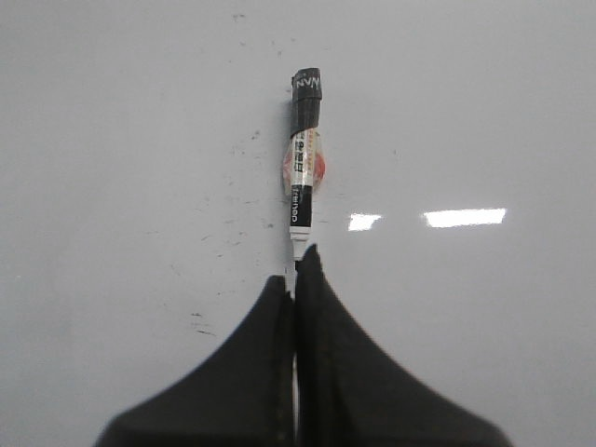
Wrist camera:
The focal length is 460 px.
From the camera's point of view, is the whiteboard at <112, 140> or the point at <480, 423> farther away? The whiteboard at <112, 140>.
